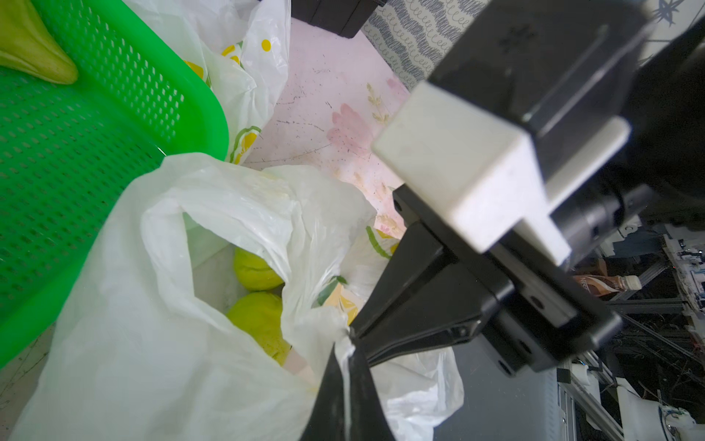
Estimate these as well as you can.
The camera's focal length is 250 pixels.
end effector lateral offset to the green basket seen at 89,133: 25.4 centimeters to the left.
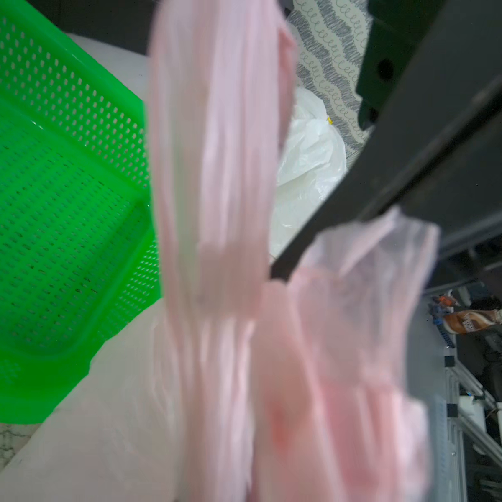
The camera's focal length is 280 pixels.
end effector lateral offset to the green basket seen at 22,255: 24.6 centimeters to the left.
